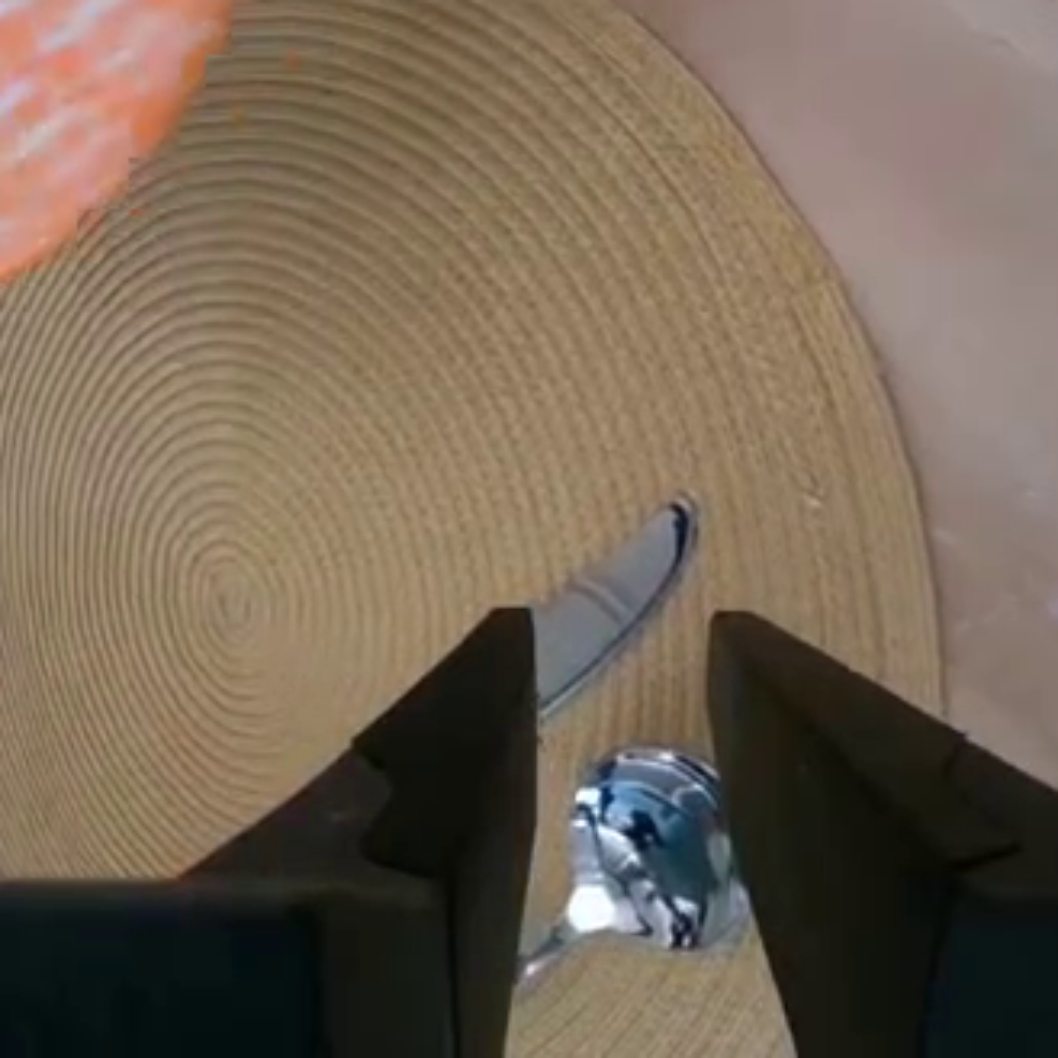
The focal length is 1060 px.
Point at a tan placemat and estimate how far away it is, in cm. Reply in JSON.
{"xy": [445, 316], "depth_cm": 24.4}
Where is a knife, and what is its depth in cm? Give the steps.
Position in the image: (609, 602)
Endpoints: (581, 571), (636, 634)
Span in pixels = √((636 - 581)² + (634 - 571)²) = 84 px
True span ≈ 1.8 cm
Depth = focal length · true span / span in pixels = 1060 · 1.8 / 84 = 22.7 cm
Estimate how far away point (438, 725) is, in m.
0.078
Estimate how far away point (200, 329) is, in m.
0.291
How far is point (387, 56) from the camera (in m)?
0.246
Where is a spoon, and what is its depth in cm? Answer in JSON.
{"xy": [657, 892], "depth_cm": 21.2}
